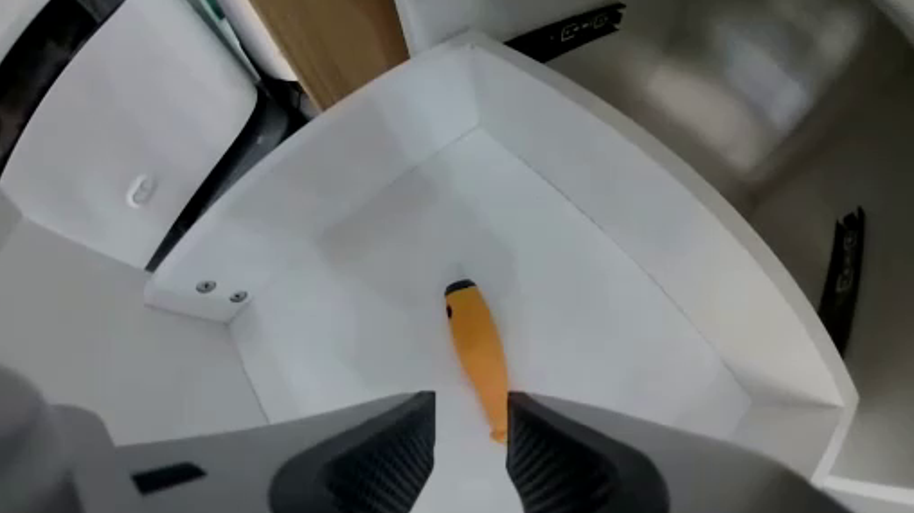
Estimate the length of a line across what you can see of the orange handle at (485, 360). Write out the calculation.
Physical size ≈ 2.6 cm
Edge pixels: (461, 368), (504, 355)
Size in pixels = √((504 - 461)² + (368 - 355)²) = 45 px
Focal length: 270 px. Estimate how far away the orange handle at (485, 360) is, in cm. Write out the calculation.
Distance = focal length · physical size / size in pixels = 270 · 2.6 / 45 = 15.6 cm
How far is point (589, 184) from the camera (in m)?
0.158
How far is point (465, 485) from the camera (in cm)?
13.8
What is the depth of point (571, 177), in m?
0.167
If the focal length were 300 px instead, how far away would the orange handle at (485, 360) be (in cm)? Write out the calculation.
Distance = focal length · physical size / size in pixels = 300 · 2.6 / 45 = 17.3 cm
